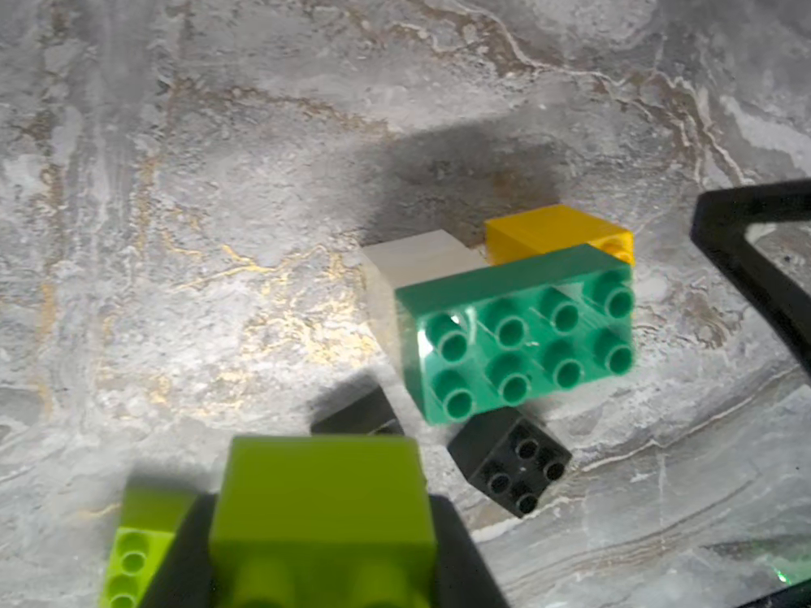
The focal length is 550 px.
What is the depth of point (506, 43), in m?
0.189
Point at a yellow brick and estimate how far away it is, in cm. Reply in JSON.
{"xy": [540, 232], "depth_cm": 18.4}
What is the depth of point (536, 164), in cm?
20.3
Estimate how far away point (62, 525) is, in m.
0.200
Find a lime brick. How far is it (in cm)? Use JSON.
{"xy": [323, 529], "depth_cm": 7.4}
